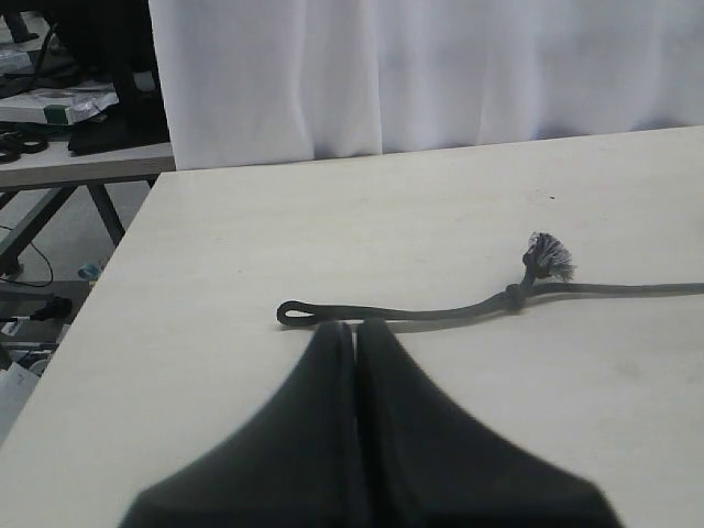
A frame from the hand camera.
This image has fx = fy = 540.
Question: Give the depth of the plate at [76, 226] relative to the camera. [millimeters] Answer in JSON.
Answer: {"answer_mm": null}

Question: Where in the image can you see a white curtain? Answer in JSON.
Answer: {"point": [441, 66]}

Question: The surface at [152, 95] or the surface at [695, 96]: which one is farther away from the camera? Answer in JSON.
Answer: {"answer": "surface at [152, 95]"}

